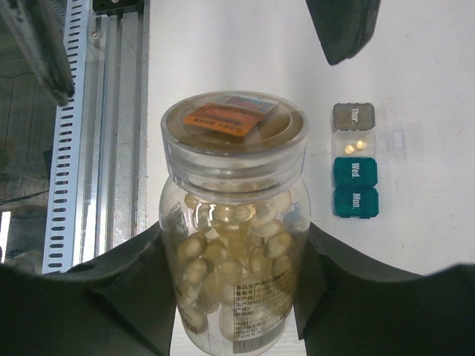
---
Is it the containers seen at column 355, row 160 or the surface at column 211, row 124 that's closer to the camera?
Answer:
the surface at column 211, row 124
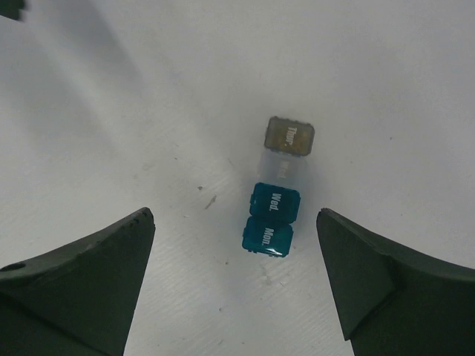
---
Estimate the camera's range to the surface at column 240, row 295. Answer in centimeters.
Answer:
26.2 cm
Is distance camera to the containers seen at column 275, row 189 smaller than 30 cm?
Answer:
yep
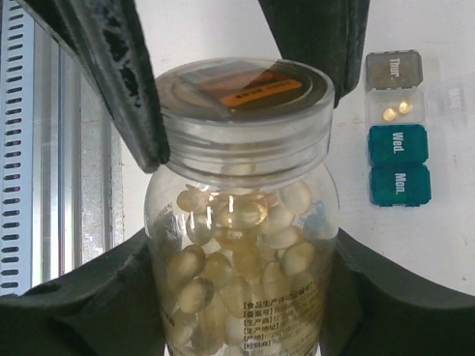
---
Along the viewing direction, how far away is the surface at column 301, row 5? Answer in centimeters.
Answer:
8.4 cm
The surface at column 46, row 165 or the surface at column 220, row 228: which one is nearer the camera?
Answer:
the surface at column 220, row 228
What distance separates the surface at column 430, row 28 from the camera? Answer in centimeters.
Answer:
29.3 cm
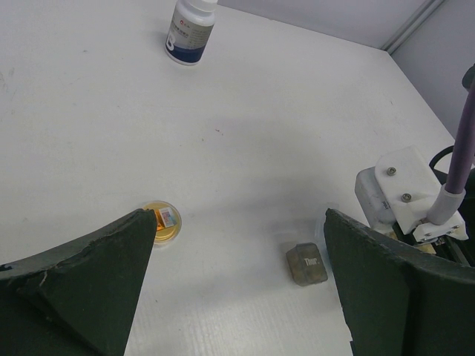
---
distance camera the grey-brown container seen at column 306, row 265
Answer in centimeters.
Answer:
28.0 cm
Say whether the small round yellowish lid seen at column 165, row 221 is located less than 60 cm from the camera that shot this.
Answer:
yep
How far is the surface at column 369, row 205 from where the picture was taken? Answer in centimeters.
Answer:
19.4 cm
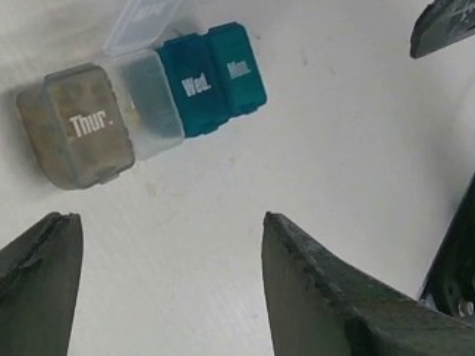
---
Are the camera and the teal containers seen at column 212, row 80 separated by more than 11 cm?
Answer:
yep
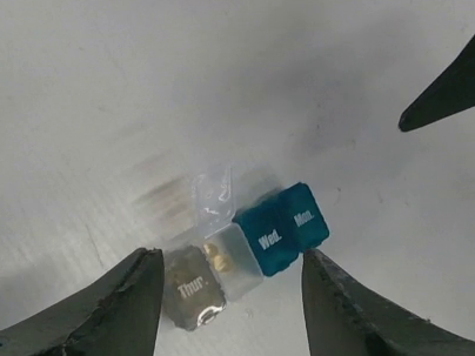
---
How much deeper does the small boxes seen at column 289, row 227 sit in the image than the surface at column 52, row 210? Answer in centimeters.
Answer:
4.6 cm
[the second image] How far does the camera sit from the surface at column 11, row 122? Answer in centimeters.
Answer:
27.0 cm
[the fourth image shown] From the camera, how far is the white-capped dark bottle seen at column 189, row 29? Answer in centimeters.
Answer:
34.9 cm
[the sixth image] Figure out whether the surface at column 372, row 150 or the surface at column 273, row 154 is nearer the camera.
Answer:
the surface at column 273, row 154
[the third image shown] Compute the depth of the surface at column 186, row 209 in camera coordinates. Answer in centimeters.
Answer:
8.4 cm
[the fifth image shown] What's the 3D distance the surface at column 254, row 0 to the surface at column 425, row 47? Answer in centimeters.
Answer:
13.2 cm
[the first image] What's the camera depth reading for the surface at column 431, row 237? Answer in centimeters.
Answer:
27.5 cm
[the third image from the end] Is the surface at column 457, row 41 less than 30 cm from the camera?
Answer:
nope
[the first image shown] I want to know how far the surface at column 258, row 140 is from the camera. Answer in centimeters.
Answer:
6.7 cm
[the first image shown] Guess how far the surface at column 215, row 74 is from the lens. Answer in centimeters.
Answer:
34.4 cm
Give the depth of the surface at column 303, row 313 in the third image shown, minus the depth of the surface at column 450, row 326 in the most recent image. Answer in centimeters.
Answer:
-27.2 cm
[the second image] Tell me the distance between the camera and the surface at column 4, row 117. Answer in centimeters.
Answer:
27.0 cm
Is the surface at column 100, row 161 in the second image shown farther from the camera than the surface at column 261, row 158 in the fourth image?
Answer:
nope
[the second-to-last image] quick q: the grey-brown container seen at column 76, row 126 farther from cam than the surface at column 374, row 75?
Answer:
nope
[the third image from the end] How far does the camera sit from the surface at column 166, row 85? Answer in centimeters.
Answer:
35.7 cm
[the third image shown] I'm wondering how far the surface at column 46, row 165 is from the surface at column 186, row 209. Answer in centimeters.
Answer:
30.9 cm
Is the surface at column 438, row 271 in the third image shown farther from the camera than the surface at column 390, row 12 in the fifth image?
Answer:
nope
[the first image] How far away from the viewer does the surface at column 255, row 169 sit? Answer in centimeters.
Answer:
6.8 cm
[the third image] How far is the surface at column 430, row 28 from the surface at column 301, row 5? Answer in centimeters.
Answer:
26.4 cm
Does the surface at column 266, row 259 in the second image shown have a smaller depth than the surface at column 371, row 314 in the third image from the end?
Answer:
nope
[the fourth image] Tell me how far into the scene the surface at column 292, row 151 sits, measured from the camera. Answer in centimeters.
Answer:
39.3 cm
